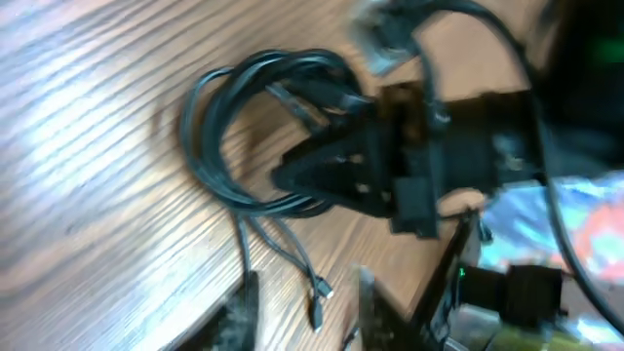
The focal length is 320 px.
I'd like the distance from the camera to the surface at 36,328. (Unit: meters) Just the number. 0.162
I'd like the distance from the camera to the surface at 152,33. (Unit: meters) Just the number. 0.196
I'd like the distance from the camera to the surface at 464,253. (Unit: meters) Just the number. 0.514
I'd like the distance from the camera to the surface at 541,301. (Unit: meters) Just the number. 0.375
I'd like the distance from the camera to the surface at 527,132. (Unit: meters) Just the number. 0.163
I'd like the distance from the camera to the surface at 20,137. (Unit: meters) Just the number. 0.155
